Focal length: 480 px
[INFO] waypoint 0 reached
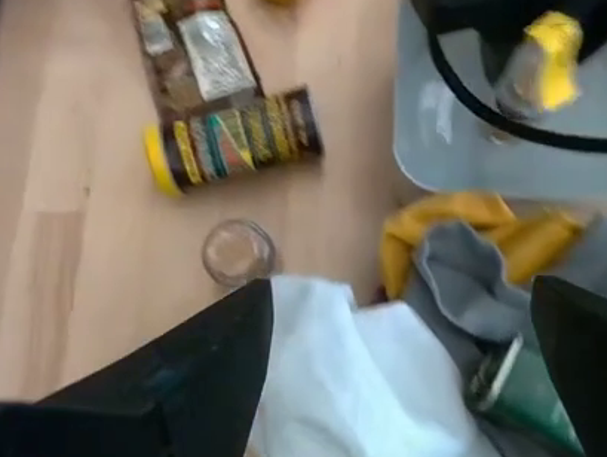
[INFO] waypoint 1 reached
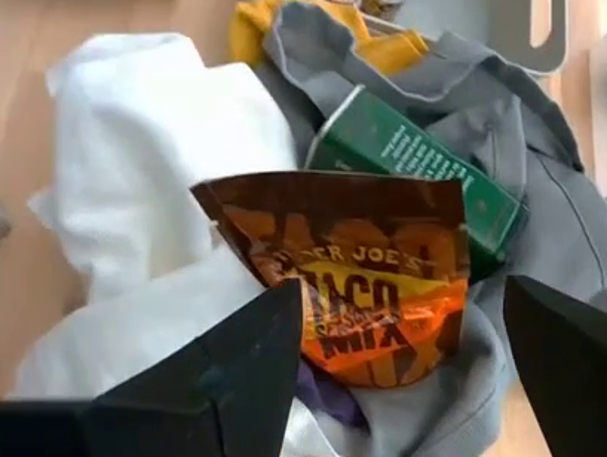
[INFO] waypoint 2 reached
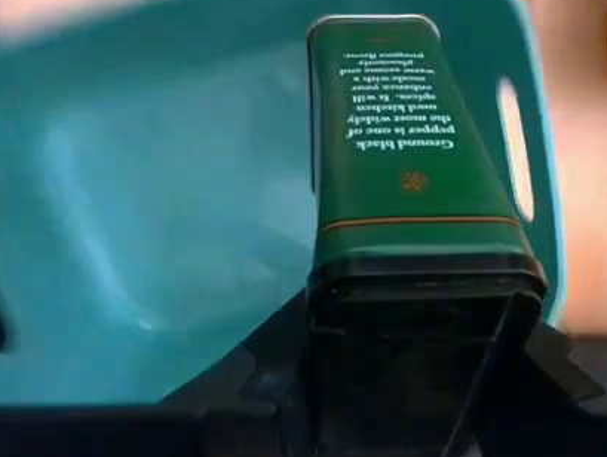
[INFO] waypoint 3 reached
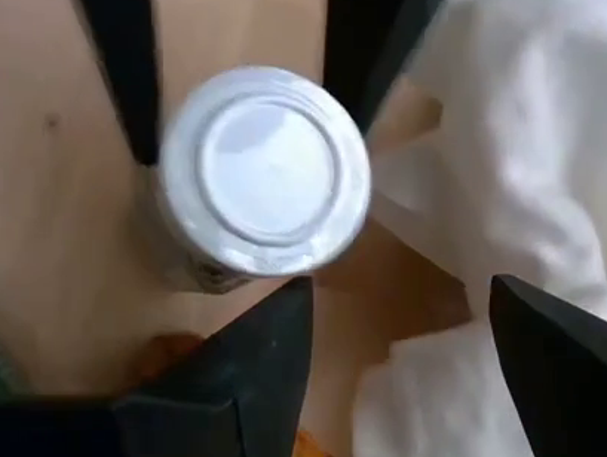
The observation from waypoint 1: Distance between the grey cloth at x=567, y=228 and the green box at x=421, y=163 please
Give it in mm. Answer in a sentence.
It's about 75 millimeters.
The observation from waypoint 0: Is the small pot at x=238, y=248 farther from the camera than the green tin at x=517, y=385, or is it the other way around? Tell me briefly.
the small pot
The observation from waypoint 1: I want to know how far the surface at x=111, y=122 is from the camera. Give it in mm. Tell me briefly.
162 millimeters from the camera.
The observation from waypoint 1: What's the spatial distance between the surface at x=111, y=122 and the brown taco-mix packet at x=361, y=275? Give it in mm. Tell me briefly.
~94 millimeters
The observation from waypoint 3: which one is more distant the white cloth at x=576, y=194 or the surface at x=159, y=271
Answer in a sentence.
The surface at x=159, y=271 is deeper.
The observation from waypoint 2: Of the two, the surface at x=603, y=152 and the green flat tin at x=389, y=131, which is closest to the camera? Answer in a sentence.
The closer one is the green flat tin at x=389, y=131.
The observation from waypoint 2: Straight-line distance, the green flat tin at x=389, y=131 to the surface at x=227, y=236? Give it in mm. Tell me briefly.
roughly 160 millimeters
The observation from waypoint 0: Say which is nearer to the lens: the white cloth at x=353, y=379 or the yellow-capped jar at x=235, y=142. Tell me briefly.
The white cloth.
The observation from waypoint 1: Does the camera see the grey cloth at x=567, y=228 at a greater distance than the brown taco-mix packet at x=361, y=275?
Yes
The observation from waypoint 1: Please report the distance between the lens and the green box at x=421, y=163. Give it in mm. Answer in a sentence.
It's about 173 millimeters away.
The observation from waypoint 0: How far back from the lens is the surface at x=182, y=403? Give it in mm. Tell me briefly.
Around 67 millimeters.
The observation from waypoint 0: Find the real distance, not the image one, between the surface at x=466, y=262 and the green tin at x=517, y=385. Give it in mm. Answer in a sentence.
That's roughly 62 millimeters.
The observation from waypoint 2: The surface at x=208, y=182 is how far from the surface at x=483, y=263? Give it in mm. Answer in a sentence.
It comes to 177 millimeters.
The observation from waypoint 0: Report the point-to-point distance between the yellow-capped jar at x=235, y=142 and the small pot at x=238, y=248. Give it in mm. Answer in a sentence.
I get 71 millimeters.
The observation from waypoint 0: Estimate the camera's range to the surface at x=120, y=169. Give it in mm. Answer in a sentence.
It's 358 millimeters away.
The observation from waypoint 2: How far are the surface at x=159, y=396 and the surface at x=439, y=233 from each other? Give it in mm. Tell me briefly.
Estimated: 192 millimeters.
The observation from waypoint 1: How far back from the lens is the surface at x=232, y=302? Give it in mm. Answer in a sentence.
It's roughly 165 millimeters from the lens.
